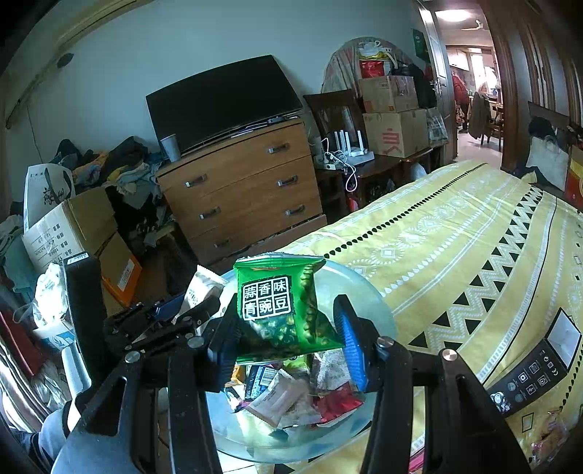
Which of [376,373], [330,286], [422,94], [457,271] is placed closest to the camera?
[376,373]

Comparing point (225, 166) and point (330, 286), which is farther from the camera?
point (225, 166)

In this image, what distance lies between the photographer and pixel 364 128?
1.397 meters

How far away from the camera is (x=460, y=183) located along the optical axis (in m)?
0.677

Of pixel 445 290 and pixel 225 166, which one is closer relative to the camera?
pixel 445 290

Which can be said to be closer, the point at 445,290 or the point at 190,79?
the point at 445,290

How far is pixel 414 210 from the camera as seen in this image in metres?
0.611

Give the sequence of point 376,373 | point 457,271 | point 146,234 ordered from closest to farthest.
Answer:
point 376,373 < point 457,271 < point 146,234

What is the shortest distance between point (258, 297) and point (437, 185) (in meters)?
0.859

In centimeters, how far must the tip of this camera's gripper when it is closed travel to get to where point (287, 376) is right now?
18.4

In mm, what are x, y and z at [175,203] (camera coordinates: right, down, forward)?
(-530, -179, 914)

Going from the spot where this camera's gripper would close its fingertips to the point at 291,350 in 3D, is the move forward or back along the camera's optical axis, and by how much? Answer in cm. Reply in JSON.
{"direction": "back", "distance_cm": 3.2}

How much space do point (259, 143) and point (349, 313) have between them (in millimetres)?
1005

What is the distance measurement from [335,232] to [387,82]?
1215 mm

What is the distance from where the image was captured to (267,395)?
0.229 metres

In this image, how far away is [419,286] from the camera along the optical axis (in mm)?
412

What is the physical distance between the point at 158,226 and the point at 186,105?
667 millimetres

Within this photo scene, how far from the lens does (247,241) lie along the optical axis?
3.817 ft

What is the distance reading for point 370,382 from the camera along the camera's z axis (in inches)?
2.47

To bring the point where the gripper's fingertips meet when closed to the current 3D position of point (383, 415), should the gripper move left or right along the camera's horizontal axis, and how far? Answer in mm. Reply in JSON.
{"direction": "right", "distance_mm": 24}

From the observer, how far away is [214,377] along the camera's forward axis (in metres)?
0.065

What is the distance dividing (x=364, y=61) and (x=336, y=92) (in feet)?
1.237

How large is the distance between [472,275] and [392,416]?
0.517 m

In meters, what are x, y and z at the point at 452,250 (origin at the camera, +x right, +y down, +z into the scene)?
(0.402, 0.020, 0.453)

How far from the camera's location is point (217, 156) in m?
0.907

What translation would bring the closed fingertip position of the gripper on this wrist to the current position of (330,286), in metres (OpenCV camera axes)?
(0.064, 0.036, 0.235)

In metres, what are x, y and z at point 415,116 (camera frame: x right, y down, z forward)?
(0.875, -0.885, 1.203)
